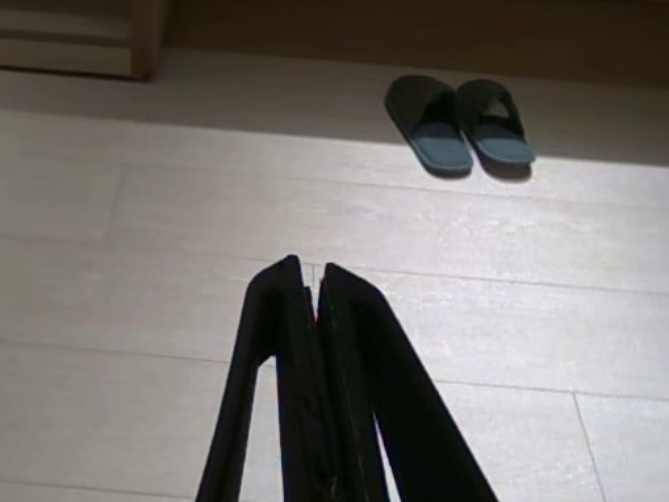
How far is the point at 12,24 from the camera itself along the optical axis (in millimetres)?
1424

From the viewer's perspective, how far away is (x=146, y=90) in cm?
144.6

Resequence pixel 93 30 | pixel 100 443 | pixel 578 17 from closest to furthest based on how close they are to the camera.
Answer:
pixel 100 443 < pixel 93 30 < pixel 578 17

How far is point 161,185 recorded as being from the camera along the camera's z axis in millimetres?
1240

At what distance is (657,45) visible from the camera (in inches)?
70.89

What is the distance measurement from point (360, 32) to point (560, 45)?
0.398 metres

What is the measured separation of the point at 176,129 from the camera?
1.364m

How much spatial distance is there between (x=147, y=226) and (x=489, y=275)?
47.5 centimetres

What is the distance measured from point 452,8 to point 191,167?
2.637 ft

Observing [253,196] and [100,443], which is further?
[253,196]

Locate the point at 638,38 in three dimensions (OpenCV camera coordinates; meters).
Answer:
(0.604, -0.424, 1.814)

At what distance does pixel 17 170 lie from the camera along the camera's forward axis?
4.029 feet

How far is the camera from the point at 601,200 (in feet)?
4.461

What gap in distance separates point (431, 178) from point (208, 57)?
1.631 ft

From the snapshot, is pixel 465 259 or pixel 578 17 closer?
pixel 465 259

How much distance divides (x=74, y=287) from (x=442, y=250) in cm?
50.8

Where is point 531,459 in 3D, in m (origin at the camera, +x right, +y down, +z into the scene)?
(0.215, 0.232, 0.946)

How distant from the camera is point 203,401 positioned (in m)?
0.937

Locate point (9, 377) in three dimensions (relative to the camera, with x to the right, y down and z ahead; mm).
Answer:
(-372, 144, 926)

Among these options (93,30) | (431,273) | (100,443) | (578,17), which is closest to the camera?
(100,443)

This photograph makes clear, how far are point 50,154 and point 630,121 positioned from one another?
990 mm

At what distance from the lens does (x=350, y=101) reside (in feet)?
4.907
